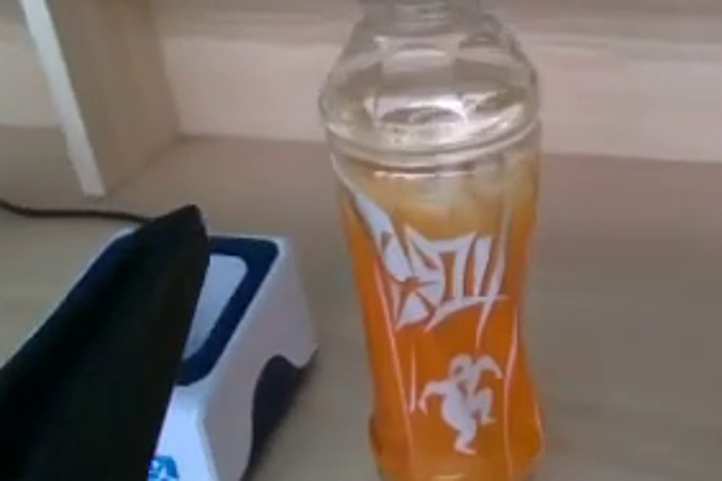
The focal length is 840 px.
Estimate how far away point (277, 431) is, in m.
0.388
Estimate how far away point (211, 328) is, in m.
0.349
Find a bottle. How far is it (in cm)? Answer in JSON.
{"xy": [428, 103], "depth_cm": 25.5}
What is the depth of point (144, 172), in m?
0.629
